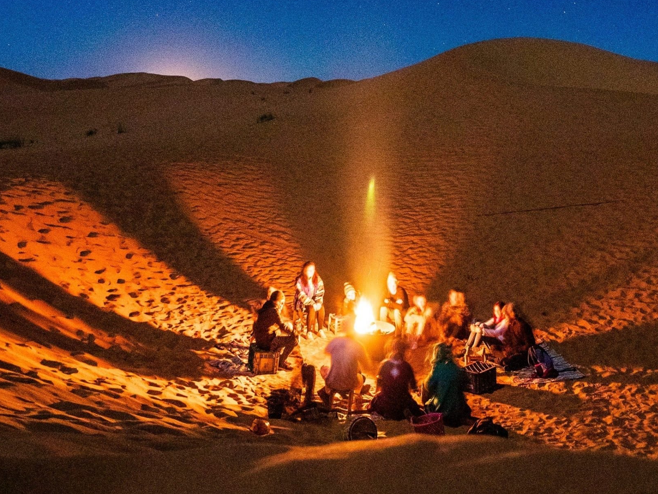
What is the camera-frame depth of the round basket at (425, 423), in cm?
543.0
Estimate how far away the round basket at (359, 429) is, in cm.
534.0
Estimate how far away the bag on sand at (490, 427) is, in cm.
518.8
